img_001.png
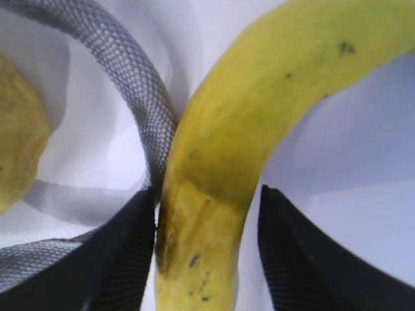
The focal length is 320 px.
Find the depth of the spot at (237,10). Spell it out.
Five inches
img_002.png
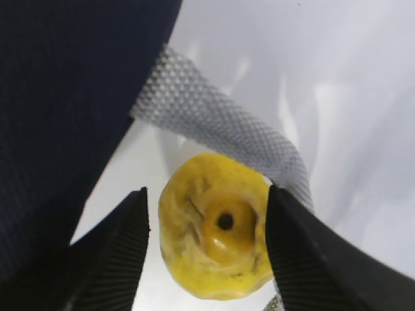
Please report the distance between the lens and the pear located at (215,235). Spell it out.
Five inches
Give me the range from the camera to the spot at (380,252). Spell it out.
Eight inches
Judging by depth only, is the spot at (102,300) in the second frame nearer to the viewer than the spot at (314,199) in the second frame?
Yes
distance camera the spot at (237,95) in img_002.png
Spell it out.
Eight inches
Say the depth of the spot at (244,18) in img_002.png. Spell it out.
Eight inches
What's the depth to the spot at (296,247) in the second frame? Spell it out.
Three inches
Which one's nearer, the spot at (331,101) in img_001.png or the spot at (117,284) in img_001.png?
The spot at (117,284) in img_001.png
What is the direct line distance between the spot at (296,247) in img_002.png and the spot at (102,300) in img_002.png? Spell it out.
Two inches
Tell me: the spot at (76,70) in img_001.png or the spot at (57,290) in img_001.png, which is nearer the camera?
The spot at (57,290) in img_001.png
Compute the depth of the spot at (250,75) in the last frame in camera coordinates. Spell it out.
Eight inches
